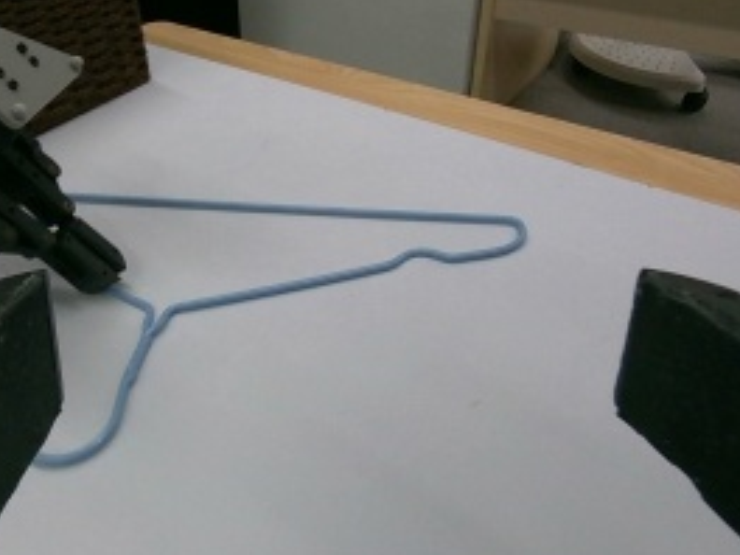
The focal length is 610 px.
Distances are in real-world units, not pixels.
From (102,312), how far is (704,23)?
51.69 inches

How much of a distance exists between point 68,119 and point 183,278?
0.792ft

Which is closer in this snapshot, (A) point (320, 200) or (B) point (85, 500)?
(B) point (85, 500)

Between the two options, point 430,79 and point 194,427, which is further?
point 430,79

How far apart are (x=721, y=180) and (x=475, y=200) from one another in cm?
17.6

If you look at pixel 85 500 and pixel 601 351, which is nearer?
pixel 85 500

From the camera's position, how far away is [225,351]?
0.991 feet

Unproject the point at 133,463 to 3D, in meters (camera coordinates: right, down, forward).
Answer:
(-0.102, 0.081, 0.253)

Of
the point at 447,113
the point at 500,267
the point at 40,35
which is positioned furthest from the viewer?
the point at 447,113

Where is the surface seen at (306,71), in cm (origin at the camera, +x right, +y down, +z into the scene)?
(-6.2, -20.3, 58.9)

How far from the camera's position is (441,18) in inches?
58.37

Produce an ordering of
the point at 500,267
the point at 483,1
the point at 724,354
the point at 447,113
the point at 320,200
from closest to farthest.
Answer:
the point at 724,354 < the point at 500,267 < the point at 320,200 < the point at 447,113 < the point at 483,1

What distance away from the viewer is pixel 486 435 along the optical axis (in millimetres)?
273

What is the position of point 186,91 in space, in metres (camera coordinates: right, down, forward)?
(-0.165, -0.168, 0.524)

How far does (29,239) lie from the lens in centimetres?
29.1

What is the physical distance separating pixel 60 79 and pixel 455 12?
136.6 centimetres

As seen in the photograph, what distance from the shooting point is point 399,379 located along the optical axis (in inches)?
11.58

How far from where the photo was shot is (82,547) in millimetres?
226

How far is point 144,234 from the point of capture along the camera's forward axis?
1.219ft

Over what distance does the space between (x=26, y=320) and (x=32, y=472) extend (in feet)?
0.711

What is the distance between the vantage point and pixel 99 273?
317 millimetres

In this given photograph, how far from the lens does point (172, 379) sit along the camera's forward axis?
0.288m
